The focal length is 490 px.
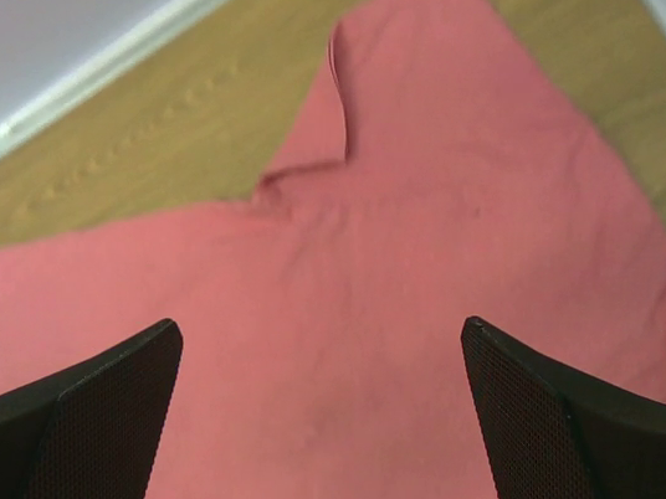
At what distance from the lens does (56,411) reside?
85 millimetres

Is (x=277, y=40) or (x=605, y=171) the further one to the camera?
(x=277, y=40)

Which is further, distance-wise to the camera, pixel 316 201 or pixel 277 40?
pixel 277 40

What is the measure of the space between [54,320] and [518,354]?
42.7cm

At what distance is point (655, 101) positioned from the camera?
11.64 inches

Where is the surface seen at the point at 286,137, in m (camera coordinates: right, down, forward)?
(-0.035, -0.085, 0.373)

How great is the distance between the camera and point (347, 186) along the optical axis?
1.156ft

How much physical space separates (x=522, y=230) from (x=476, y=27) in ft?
0.47

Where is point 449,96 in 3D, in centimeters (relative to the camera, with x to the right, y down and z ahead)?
(8.0, -10.5, 33.6)

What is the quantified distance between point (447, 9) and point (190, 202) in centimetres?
24.0

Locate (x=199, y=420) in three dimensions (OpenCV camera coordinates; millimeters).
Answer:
(-102, 130, 368)

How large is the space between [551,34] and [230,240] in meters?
0.27

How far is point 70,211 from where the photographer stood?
0.43 meters

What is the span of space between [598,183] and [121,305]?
0.37 m

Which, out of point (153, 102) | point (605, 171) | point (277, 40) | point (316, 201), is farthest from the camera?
point (153, 102)

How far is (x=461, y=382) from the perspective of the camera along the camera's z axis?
0.31m

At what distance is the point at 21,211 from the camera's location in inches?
17.79

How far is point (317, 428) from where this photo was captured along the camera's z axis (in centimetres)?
33.8

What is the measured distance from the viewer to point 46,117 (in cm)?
45.7

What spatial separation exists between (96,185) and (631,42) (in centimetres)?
41.9

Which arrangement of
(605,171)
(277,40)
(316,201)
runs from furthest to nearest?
(277,40)
(316,201)
(605,171)

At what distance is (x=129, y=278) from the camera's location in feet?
1.32

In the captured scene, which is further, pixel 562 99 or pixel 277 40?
pixel 277 40
